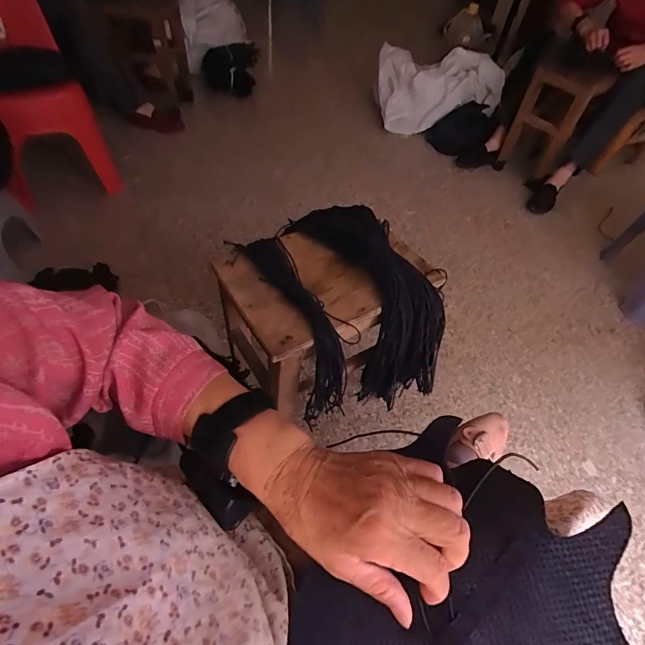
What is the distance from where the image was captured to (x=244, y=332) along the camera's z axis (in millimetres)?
745

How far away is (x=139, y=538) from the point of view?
23.3 centimetres

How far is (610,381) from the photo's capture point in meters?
1.071

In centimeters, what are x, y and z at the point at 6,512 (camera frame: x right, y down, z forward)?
(-15.3, 9.2, 19.3)

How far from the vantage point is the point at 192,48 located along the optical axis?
5.014ft

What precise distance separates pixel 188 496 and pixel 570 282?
135.7 centimetres

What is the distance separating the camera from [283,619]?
0.280 m

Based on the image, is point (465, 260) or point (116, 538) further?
point (465, 260)

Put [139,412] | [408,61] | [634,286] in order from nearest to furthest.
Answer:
[139,412] → [634,286] → [408,61]

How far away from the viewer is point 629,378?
108.3cm

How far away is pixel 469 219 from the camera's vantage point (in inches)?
56.61

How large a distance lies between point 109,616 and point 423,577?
170 millimetres

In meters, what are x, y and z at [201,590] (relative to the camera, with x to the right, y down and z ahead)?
(-0.073, 0.162, 0.242)

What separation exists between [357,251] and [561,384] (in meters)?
0.741

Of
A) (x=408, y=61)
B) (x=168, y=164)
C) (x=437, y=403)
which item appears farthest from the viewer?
(x=408, y=61)

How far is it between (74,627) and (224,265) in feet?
1.689

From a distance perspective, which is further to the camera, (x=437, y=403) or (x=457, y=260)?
(x=457, y=260)

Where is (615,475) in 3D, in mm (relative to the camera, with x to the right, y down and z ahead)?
(653, 341, 900)

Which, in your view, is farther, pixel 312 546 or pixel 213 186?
pixel 213 186

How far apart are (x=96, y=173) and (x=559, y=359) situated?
1.483m

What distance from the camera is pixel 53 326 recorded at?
26.8cm

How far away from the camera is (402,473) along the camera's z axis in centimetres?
27.2

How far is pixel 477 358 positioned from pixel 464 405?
0.480ft
